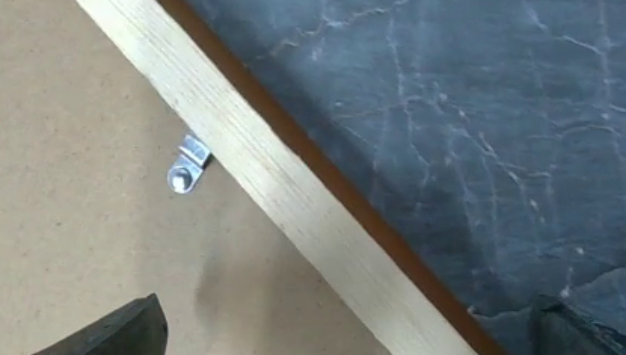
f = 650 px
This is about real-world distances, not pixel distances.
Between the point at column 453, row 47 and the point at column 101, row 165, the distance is 0.10 meters.
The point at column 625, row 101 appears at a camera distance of 0.14 meters.
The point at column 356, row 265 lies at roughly 0.15 meters from the camera.
